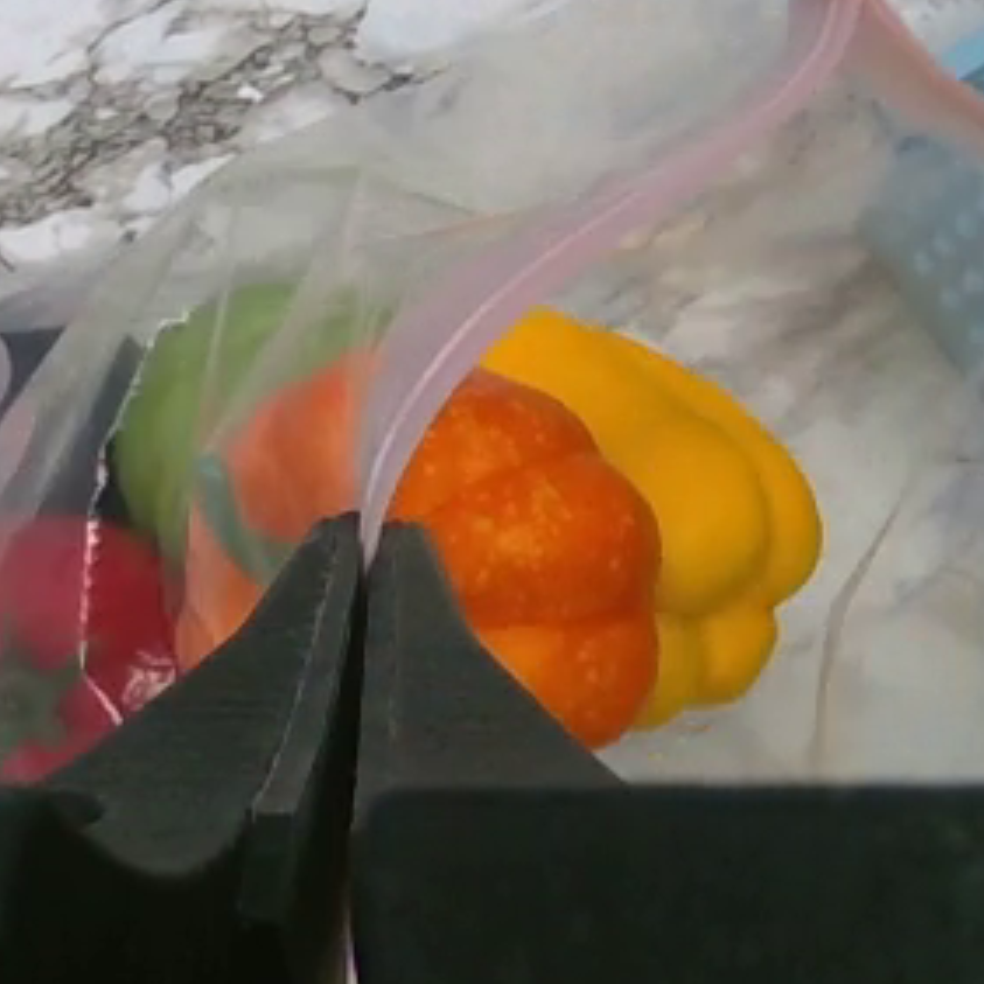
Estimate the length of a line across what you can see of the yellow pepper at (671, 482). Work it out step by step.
Actual span ≈ 7.5 cm
Opposite edges: (605, 331), (755, 675)
Apparent span = √((755 − 605)² + (675 − 331)²) = 375 px
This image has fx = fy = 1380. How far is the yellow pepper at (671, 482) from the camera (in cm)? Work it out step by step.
Distance from the camera = focal length × actual span ÷ apparent span = 1380 × 7.5 ÷ 375 = 27.6 cm
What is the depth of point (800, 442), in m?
0.456
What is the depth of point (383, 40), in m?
0.487
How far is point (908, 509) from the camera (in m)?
0.452
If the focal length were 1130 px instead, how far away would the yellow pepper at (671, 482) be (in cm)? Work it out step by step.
Distance from the camera = focal length × actual span ÷ apparent span = 1130 × 7.5 ÷ 375 = 22.6 cm
